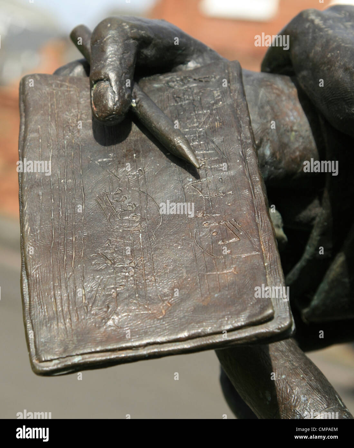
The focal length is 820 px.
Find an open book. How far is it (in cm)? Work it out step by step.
Position in the image: (144, 227)
Opposite edges: (139, 81), (159, 355)
Span in the image = √((159 − 139)² + (355 − 81)²) = 275 px
Real span ≈ 19.0 cm
Distance from the camera = focal length × real span ÷ span in the image = 820 × 19.0 ÷ 275 = 56.7 cm
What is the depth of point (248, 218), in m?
0.565
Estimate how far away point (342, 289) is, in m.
0.678
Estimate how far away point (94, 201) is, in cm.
58.6
